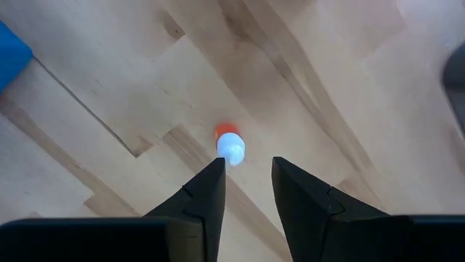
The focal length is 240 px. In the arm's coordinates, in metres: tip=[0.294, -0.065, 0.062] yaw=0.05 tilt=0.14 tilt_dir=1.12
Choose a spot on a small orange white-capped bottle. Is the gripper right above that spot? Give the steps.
Small orange white-capped bottle: at (229, 145)
Spot straight below the gripper: (241, 137)
Gap right in the picture ≈ -0.009 m
Gap up in the picture ≈ -0.003 m
Picture right, in the arm's axes = (cos(yaw), sin(yaw)) = (cos(0.05), sin(0.05)) = (0.999, 0.050)
Picture up, in the arm's axes = (-sin(yaw), cos(yaw)) = (-0.050, 0.999)
Move = gap right * picture right + gap up * picture up = -0.009 * (0.999, 0.050) + (-0.003) * (-0.050, 0.999) = (-0.009, -0.003) m
New position = tip + move = (0.294, -0.065) + (-0.009, -0.003) = (0.285, -0.068) m
Length of the move = sqrt((-0.009)^2 + (-0.003)^2) = 0.009 m
Lined up (within 0.02 m)? 0.009 < 0.02, so yes
